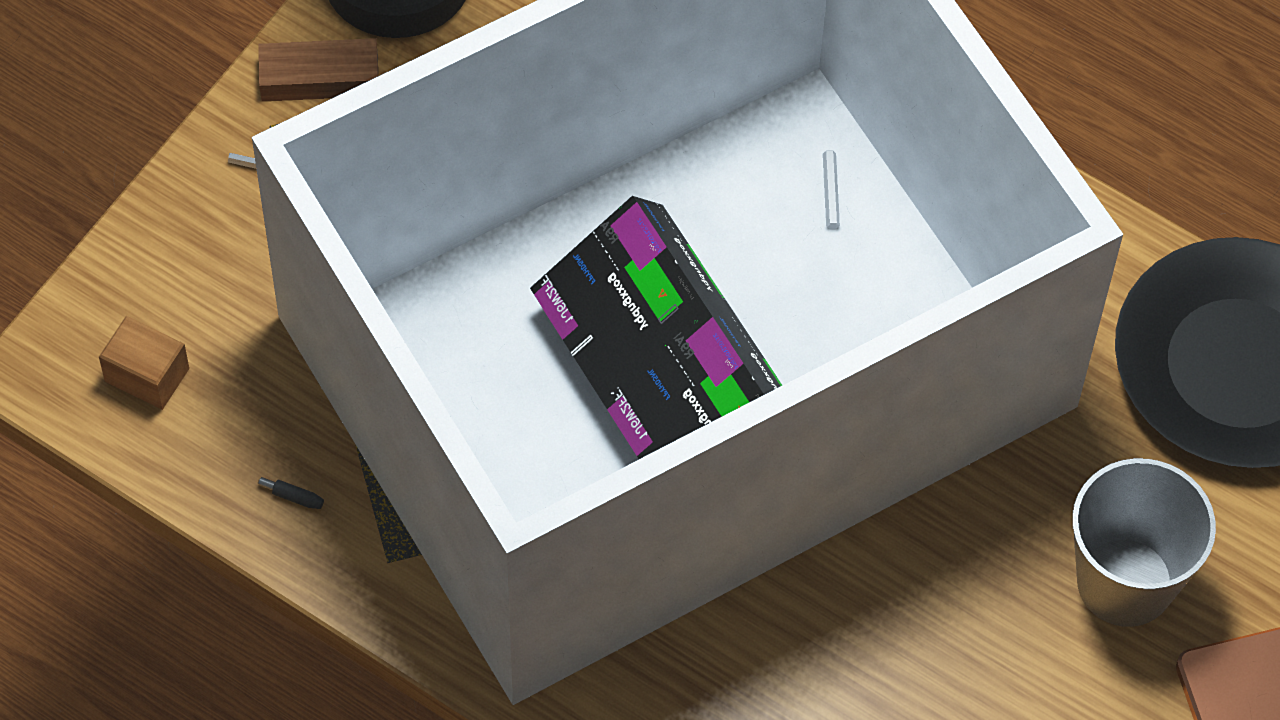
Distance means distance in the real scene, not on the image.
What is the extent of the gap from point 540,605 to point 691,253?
286 millimetres

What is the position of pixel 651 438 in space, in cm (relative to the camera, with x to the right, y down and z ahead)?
(0.7, 4.7, 228.7)

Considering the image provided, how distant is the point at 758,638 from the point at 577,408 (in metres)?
0.187

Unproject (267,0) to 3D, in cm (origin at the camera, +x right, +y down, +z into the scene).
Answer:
(-32.2, -31.1, 328.5)

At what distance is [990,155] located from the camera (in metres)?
2.246

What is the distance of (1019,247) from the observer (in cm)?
227.3

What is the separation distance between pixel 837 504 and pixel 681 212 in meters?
0.245

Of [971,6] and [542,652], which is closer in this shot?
[542,652]

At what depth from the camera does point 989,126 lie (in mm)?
2226

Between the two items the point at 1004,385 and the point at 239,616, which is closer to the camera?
the point at 1004,385

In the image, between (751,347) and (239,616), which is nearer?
(751,347)

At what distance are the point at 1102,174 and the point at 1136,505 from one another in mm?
981

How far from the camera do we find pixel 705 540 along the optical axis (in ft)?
7.211

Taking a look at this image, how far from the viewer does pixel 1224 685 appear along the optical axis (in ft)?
7.389

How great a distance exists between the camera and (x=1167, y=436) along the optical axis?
2.317m

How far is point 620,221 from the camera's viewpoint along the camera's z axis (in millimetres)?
2315

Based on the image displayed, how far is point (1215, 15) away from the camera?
3292mm
